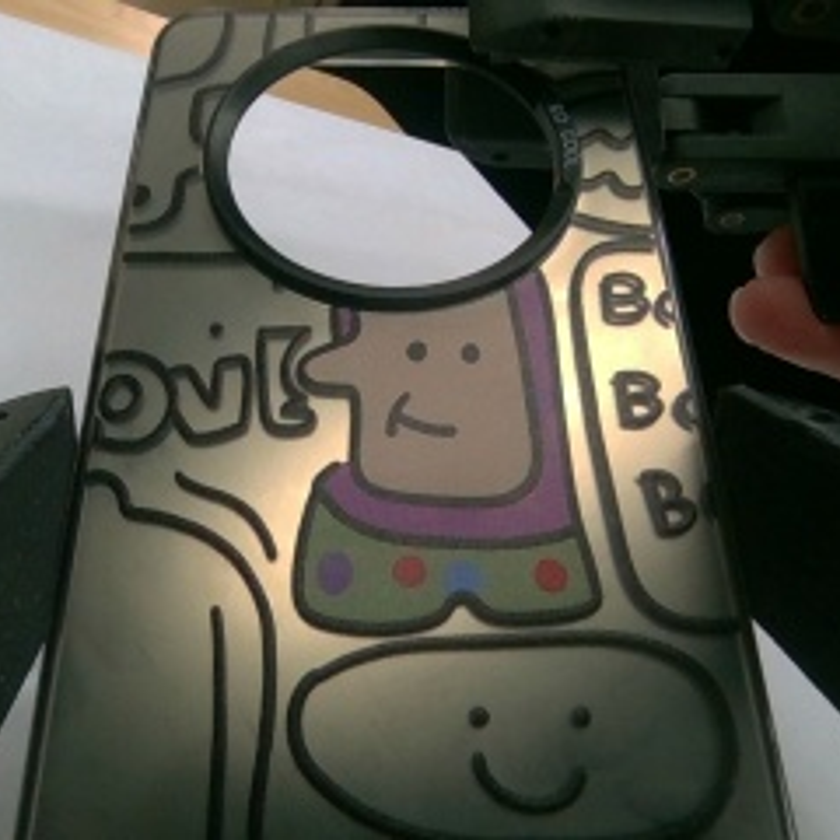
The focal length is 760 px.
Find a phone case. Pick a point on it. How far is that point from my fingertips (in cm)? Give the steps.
Where the fingertips would meet: at (379, 433), depth ≈ 11.2 cm
Phone case: at (400, 638), depth ≈ 8.0 cm
Forward = object depth − fingertip depth = 8.0 − 11.2 = -3.2 cm
Right of the fingertips ≈ 0.0 cm
Down from the fingertips ≈ 2.1 cm
Straight-line distance = √(forward² + right² + down²) = √((-3.2)² + 0.0² + 2.1²) = 3.8 cm
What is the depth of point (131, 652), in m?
0.08
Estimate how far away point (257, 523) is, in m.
0.08
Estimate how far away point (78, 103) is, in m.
0.28
